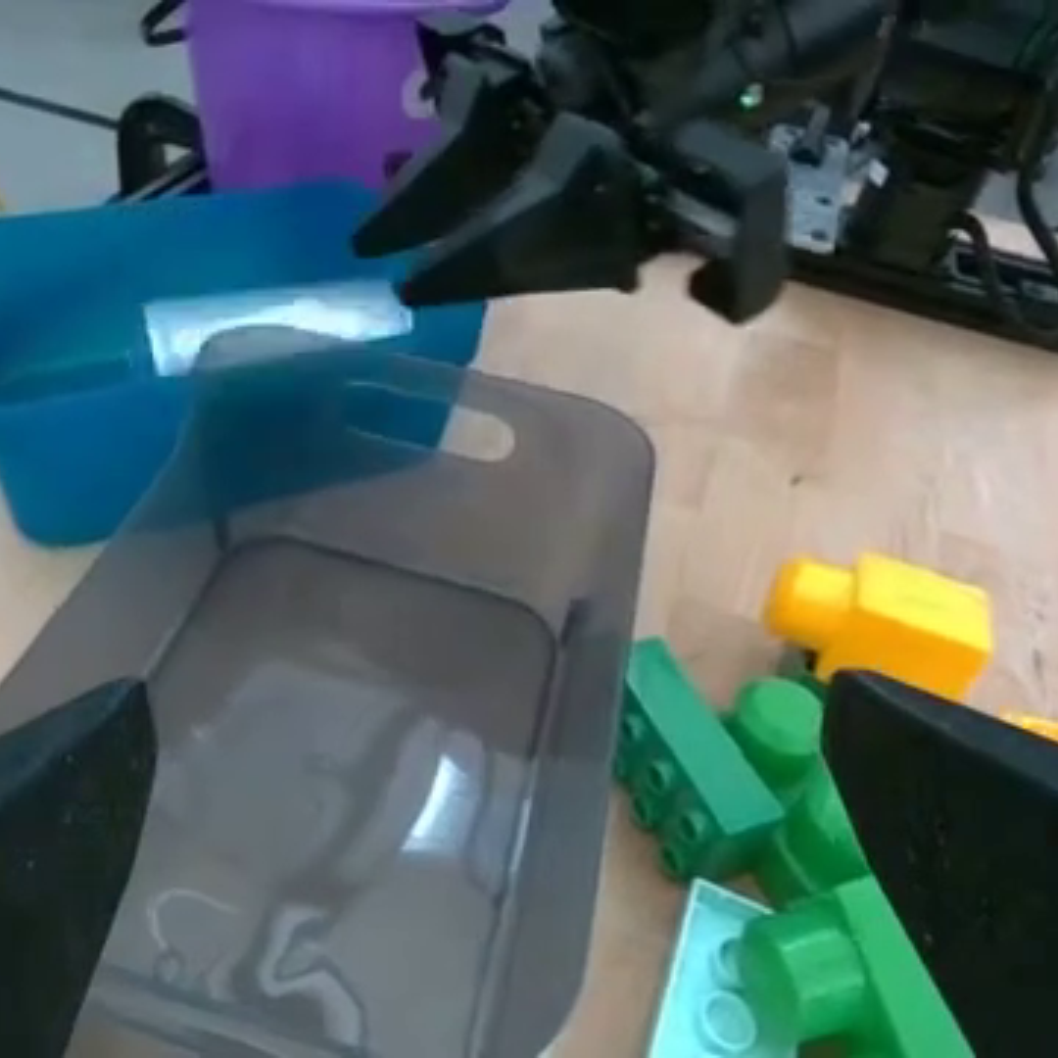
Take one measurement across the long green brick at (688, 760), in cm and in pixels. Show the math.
Real size: about 3.2 cm
Edge pixels: (634, 799), (727, 732)
Size in pixels = sqrt((727 - 634)^2 + (799 - 732)^2) = 115 px
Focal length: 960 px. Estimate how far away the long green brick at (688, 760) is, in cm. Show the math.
Depth = focal length * real size / size in pixels = 960 * 3.2 / 115 = 26.7 cm
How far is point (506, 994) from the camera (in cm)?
23.1
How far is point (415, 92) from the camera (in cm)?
40.5
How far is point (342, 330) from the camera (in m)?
0.344
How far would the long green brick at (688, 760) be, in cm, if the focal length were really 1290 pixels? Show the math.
Depth = focal length * real size / size in pixels = 1290 * 3.2 / 115 = 35.9 cm
